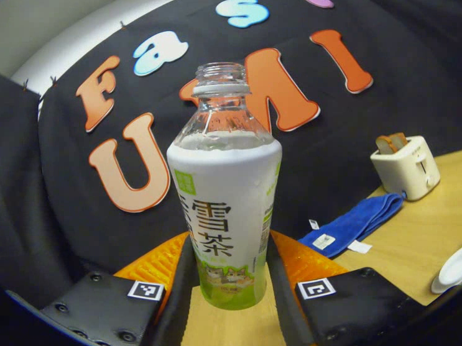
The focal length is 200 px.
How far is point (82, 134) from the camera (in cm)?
61.6
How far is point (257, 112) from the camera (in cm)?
52.6
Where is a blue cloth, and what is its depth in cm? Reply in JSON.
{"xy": [351, 227], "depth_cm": 39.0}
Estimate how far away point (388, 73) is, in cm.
50.4
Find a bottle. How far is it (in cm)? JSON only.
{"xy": [224, 151], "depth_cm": 8.0}
